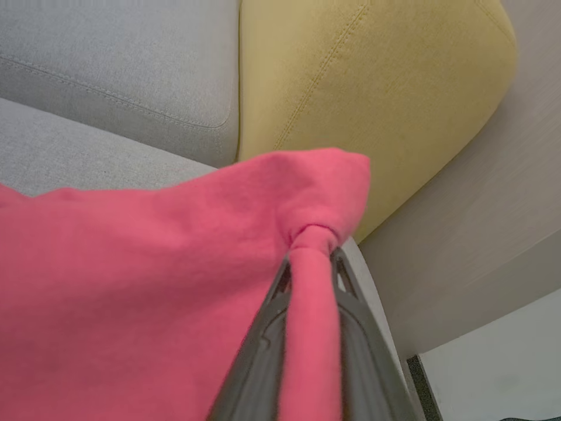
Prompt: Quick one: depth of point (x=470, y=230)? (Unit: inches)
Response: 16.9 in.

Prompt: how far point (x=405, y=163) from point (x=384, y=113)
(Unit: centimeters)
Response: 10.7 cm.

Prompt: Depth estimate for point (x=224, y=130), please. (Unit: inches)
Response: 19.9 in.

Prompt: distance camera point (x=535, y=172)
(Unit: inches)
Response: 14.6 in.

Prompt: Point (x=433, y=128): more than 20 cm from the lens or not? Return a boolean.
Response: True

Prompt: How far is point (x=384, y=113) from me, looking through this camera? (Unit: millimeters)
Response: 387 mm.

